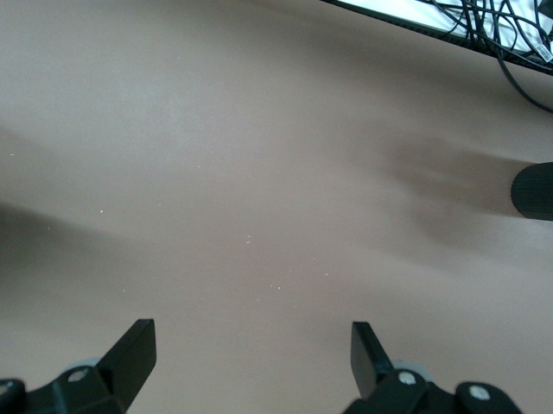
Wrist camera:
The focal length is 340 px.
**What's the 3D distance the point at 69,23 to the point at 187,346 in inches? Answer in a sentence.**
My estimate is 23.8 in.

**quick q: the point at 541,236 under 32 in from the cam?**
Yes.

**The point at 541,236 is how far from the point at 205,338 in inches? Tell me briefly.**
Somewhere around 24.2 in.

